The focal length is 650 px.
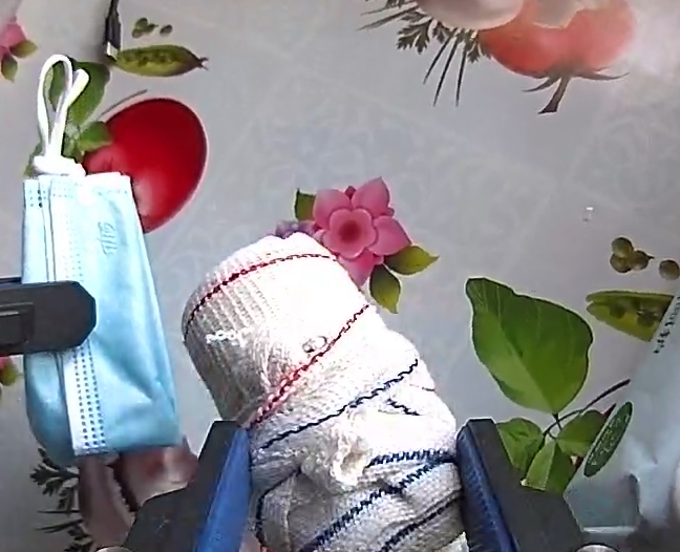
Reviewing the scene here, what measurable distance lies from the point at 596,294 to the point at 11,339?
7.15 inches

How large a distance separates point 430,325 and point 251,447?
0.11 metres

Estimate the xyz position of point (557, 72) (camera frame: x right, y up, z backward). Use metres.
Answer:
(0.085, 0.079, -0.234)

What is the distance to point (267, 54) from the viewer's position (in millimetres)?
272

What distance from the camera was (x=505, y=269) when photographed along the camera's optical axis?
0.716ft

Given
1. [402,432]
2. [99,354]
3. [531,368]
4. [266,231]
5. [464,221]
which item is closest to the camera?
[402,432]

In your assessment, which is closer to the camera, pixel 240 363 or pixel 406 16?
pixel 240 363

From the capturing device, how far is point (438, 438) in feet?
0.39

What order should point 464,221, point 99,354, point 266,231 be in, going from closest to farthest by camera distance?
point 99,354 → point 464,221 → point 266,231

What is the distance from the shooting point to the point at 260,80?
269mm

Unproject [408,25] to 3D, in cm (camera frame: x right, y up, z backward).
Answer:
(2.9, 10.6, -25.7)

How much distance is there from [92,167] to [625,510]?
0.26 meters

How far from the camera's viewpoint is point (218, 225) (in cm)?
25.5

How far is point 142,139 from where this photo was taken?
0.28 meters

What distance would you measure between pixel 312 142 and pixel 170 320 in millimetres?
90

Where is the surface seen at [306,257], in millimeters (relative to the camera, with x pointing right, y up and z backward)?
(-7, 4, -141)

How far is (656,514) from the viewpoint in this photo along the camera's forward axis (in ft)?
0.42

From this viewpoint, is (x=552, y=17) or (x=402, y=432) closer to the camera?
(x=402, y=432)

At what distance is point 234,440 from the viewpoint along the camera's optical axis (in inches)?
4.54

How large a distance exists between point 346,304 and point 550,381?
10.2 cm

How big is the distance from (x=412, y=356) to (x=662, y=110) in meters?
0.16

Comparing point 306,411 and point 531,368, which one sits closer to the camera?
point 306,411

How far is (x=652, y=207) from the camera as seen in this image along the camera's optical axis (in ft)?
0.69
